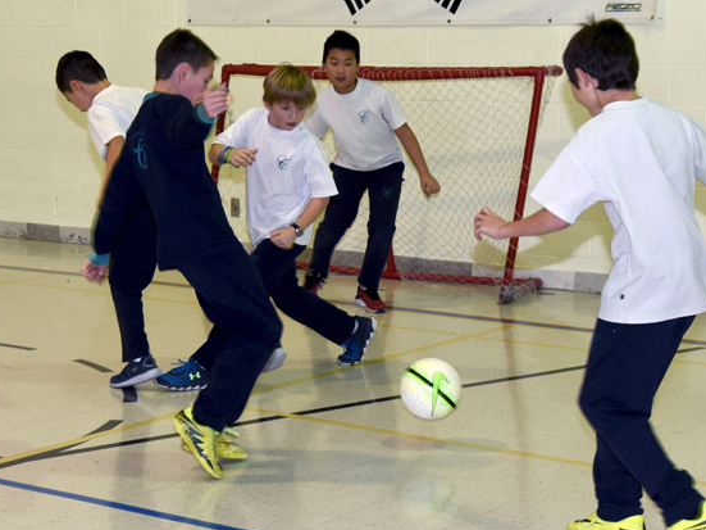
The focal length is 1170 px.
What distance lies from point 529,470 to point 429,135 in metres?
5.14

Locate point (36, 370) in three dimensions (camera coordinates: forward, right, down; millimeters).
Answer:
(6435, -1730, 575)

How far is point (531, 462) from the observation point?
15.9 feet

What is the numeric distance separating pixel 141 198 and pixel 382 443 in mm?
1749

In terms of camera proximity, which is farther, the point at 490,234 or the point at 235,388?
the point at 235,388

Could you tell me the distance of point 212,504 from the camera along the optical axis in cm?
435

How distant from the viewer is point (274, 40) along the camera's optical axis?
1020cm

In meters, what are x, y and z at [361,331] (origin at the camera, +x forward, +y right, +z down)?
(6.51, 0.05, 0.37)

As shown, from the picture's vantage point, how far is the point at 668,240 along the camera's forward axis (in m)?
3.67

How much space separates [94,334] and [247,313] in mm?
2960

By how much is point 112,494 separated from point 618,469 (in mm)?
1888

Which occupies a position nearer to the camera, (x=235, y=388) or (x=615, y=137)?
(x=615, y=137)

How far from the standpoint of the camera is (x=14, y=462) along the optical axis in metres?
4.85

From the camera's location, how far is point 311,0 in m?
9.95

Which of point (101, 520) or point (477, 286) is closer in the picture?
point (101, 520)

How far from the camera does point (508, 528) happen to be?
4113mm

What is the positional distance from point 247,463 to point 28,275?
17.5ft

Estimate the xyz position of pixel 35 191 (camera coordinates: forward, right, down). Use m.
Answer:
(11.72, -3.16, -0.73)

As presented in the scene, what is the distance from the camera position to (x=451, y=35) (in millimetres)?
9339

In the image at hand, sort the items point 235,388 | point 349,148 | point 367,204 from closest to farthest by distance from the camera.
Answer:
1. point 235,388
2. point 349,148
3. point 367,204

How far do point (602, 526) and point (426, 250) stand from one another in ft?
19.0

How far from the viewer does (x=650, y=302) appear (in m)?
3.66

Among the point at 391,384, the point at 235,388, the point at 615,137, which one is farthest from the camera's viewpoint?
the point at 391,384
